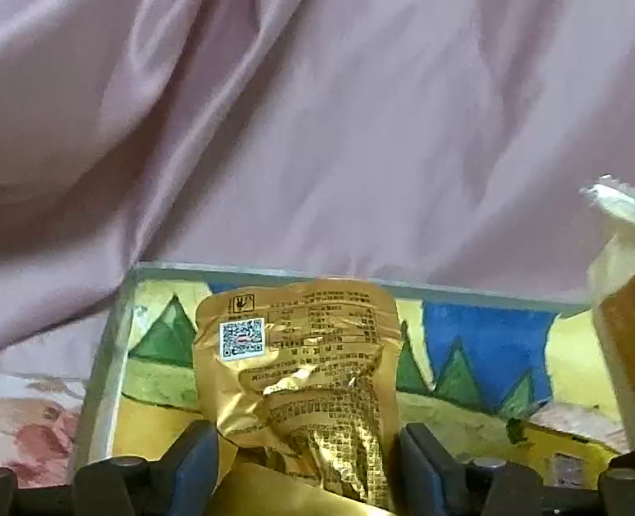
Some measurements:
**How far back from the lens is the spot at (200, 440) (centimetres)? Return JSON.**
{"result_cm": 12.6}

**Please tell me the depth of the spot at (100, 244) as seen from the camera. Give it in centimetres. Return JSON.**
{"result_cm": 35.8}

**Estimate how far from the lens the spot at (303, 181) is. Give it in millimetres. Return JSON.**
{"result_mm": 454}

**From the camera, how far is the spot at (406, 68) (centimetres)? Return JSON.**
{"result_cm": 43.9}

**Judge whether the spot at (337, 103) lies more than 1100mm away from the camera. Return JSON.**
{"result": false}

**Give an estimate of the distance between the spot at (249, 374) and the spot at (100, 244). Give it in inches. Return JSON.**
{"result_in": 9.3}

